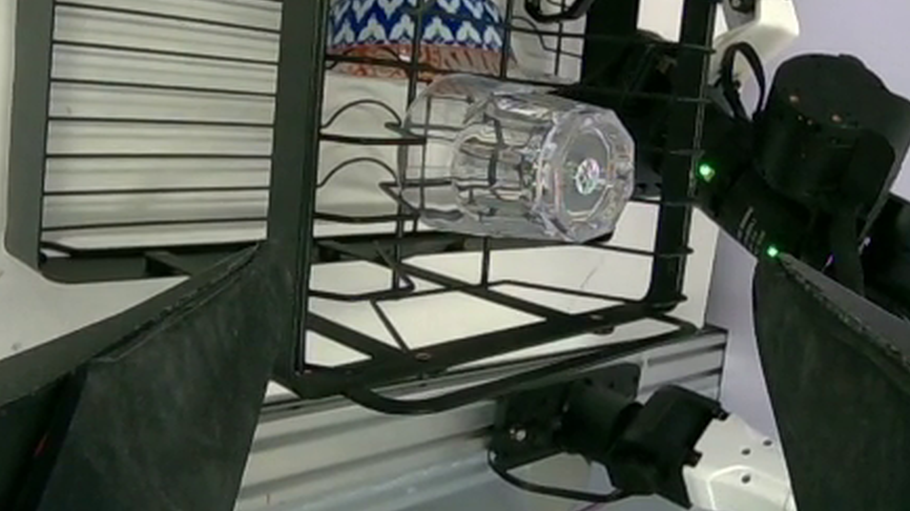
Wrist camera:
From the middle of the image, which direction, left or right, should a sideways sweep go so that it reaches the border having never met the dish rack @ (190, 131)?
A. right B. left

A. right

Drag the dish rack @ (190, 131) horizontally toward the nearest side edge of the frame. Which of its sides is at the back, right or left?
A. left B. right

B. right

